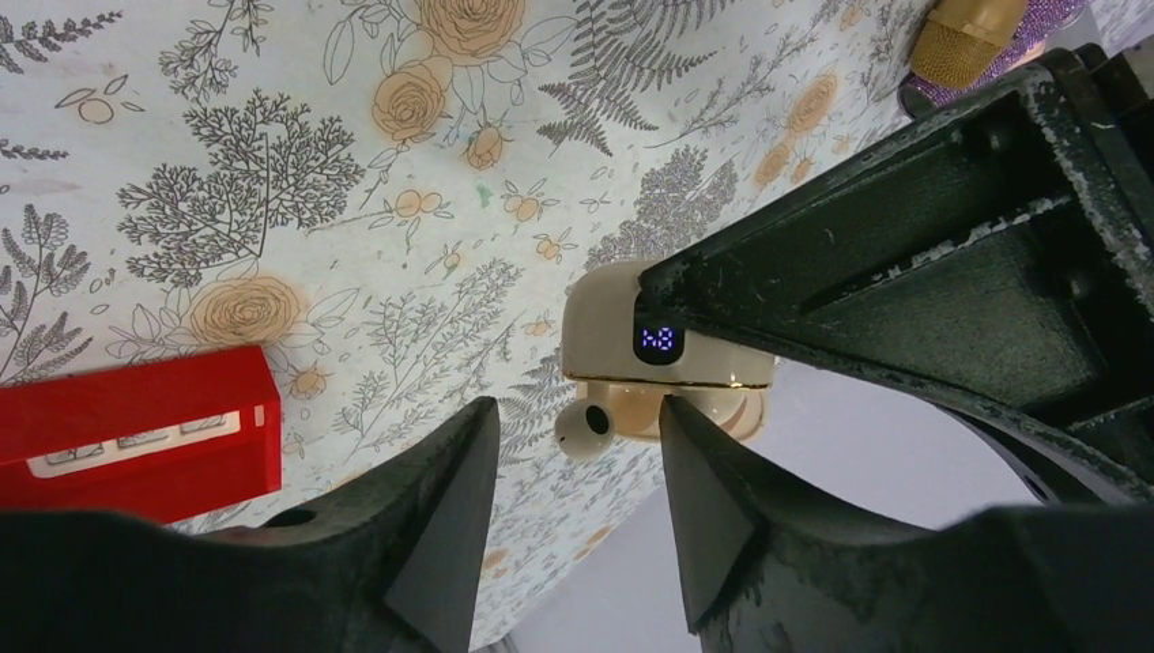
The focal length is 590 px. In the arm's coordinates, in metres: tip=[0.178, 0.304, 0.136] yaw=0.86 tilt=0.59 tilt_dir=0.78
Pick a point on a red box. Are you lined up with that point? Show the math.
Red box: pixel (178, 418)
Going straight down, the gripper lands at: (575, 400)
Offset right in the image ≈ -0.105 m
Offset up in the image ≈ -0.054 m
Image right, in the arm's axes = (cos(yaw), sin(yaw)) = (cos(0.86), sin(0.86)) = (0.652, 0.758)
Image up, in the arm's axes = (-sin(yaw), cos(yaw)) = (-0.758, 0.652)
Move = offset right × image right + offset up × image up = -0.105 × (0.652, 0.758) + (-0.054) × (-0.758, 0.652) = (-0.028, -0.115) m
Goal = tip + move = (0.178, 0.304) + (-0.028, -0.115) = (0.150, 0.189) m
Length of the move = √((-0.028)² + (-0.115)²) = 0.118 m
Lined up (within 0.02 m)? 0.118 ≥ 0.02, so no
